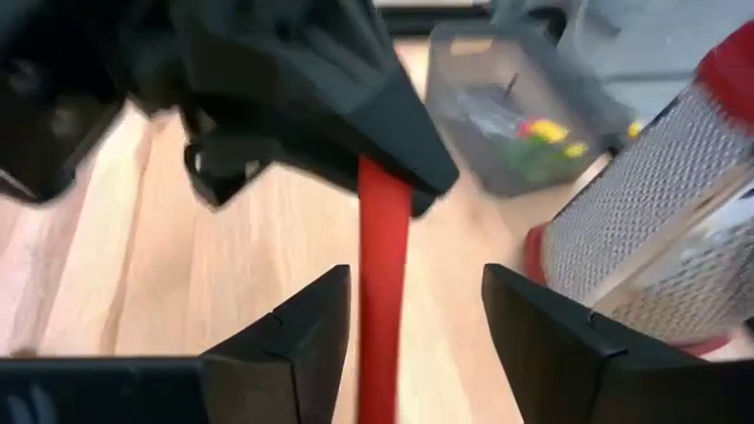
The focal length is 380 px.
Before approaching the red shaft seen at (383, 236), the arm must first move 0.4 in left and 0.5 in up.
